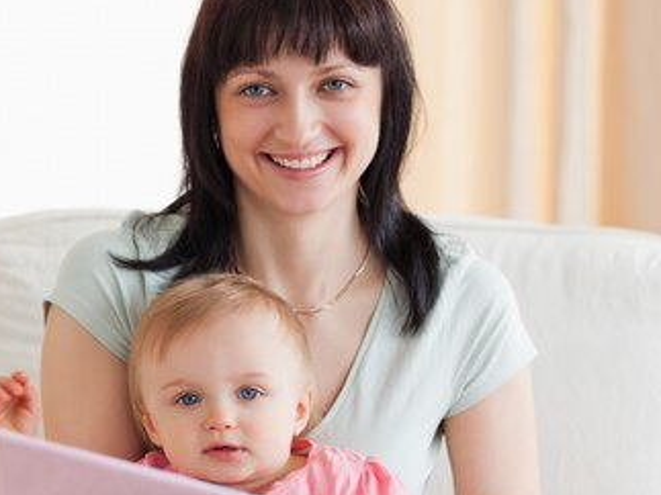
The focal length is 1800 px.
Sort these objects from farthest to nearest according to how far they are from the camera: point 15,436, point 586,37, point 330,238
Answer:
1. point 586,37
2. point 330,238
3. point 15,436

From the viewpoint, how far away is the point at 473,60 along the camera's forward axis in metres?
2.99

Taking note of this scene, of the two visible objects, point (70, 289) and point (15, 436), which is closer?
point (15, 436)

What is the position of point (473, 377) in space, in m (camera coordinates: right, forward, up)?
(0.15, 1.85, -0.13)

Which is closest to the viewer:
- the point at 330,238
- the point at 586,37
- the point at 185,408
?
the point at 185,408

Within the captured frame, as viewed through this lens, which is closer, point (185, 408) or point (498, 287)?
point (185, 408)

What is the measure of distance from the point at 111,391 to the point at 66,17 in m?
1.36

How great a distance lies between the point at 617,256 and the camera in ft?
7.14

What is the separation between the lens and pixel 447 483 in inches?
81.4

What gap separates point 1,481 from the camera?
1.32 metres

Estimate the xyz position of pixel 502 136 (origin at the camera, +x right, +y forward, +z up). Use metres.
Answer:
(0.29, 3.00, 0.19)

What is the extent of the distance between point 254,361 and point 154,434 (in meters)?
0.13

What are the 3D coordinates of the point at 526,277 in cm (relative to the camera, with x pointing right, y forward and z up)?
(24, 216, -4)

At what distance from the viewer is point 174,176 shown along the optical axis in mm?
3035

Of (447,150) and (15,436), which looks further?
(447,150)

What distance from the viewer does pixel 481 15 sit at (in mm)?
2985

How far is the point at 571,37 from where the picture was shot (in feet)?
9.67

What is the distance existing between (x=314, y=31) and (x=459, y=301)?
0.34m

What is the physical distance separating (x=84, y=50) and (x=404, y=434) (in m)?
1.39

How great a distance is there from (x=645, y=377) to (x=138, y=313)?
0.65 m

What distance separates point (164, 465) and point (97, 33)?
4.81 feet

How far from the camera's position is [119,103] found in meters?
3.02

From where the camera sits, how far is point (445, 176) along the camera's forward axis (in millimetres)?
3009
